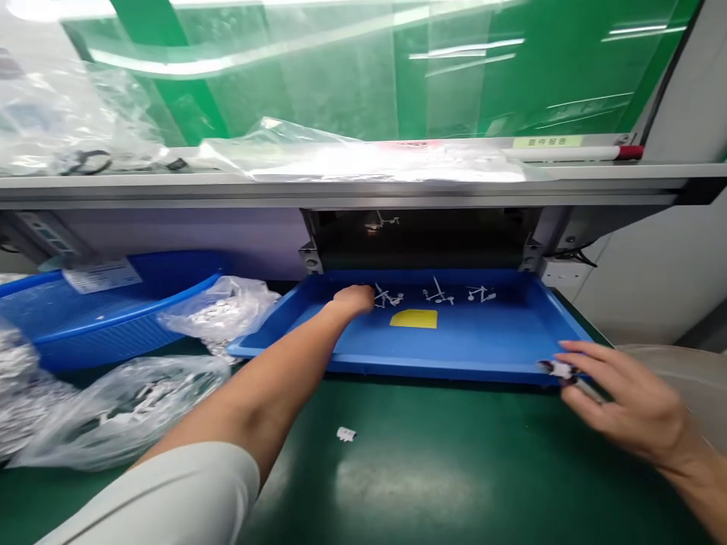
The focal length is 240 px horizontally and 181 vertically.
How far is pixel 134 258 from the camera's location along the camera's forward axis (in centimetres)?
73.8

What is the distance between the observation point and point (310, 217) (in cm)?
65.5

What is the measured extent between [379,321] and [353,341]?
0.083 m

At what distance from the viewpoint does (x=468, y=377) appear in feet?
1.127

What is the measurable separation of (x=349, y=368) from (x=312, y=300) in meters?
0.294

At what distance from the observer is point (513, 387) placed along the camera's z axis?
0.334 meters

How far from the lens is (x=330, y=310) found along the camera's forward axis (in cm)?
40.0

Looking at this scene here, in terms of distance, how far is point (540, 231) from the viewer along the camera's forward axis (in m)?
0.488

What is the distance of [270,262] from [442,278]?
45.7 cm

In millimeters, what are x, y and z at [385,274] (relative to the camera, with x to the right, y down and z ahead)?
(67, 9, 705)

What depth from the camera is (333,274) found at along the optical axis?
2.423ft

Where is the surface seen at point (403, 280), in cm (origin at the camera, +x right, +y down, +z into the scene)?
(11.5, 3.1, 66.9)

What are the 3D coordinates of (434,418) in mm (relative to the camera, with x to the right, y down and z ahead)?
(97, 265, 315)

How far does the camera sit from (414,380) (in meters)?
0.371

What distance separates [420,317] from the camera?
520 mm
